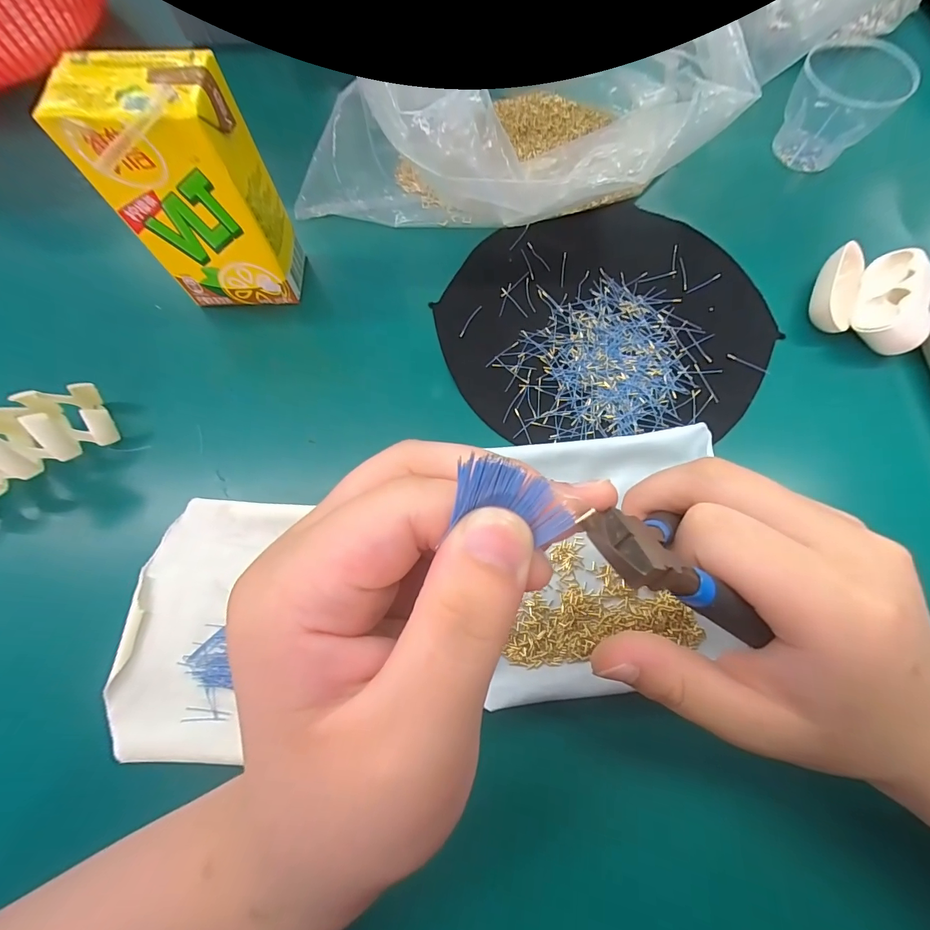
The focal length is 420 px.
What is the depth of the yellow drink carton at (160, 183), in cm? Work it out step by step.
Opposite edges: (73, 51), (296, 304)
Real span: about 17.6 cm
Span in pixels = sqrt((296 - 73)^2 + (304 - 51)^2) = 337 px
Distance = focal length * real span / span in pixels = 420 * 17.6 / 337 = 21.9 cm
